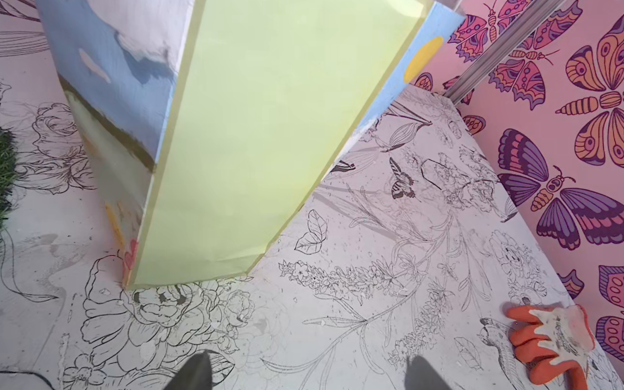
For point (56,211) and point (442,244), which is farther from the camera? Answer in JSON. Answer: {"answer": "point (442,244)"}
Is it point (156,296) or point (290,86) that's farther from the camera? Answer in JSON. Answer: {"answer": "point (156,296)"}
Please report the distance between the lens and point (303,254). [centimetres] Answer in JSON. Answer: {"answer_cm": 37.7}
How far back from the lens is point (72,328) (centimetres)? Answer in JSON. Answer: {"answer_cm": 23.7}
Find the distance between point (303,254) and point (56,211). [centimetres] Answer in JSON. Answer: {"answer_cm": 23.6}
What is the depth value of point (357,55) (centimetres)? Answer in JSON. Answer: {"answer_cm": 16.3}
